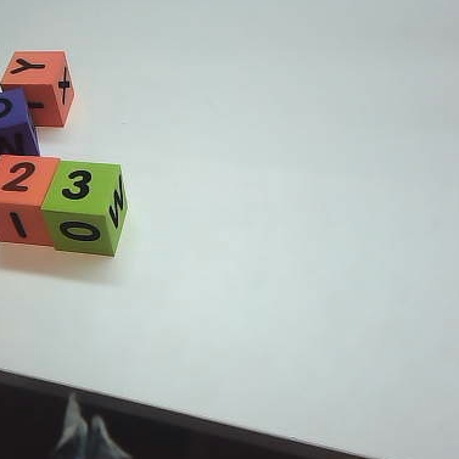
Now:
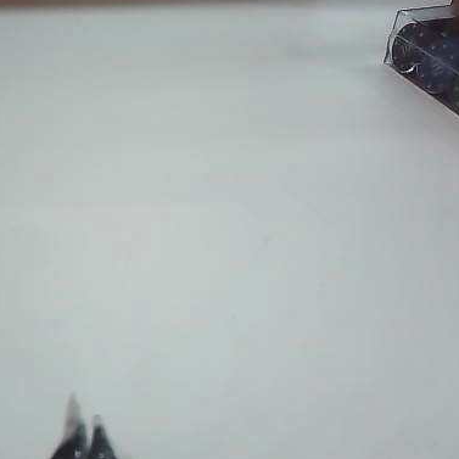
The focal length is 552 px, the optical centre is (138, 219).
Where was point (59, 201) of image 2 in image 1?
[279, 166]
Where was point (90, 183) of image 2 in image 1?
[304, 153]
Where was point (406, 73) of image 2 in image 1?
out of view
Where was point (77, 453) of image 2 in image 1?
on the gripper
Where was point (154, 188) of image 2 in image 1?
[352, 165]
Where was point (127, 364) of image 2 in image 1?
[319, 295]
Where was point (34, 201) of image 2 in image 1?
[261, 164]
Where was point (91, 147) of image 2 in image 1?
[306, 120]
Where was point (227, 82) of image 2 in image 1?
[433, 63]
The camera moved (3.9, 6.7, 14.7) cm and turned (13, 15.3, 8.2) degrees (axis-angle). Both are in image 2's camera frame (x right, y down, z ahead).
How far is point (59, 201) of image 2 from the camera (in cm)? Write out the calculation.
Match in image 1: (279, 166)
Lens distortion: small
Corrected for the turn = (279, 166) rotated by (-13, -15.3, -8.2) degrees = (129, 283)
Disparity in y = 283 - 201 = 82 px
Pixels from centre = 283 - 219 = 64 px
Depth = (focal length × move down - pixels from centre × move ahead) / disparity = (552 × 6.7 - 64 × 14.7) / 82 = (3698.4 - 940.8) / 82 = 2757.6 / 82 = 33.6 cm
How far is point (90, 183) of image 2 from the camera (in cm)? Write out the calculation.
Match in image 1: (304, 153)
Lens distortion: small
Corrected for the turn = (304, 153) rotated by (-13, -15.3, -8.2) degrees = (150, 268)
Disparity in y = 268 - 183 = 85 px
Pixels from centre = 268 - 219 = 49 px
Depth = (focal length × move down - pixels from centre × move ahead) / disparity = (552 × 6.7 - 49 × 14.7) / 85 = (3698.4 - 720.3) / 85 = 2978.1 / 85 = 35.0 cm
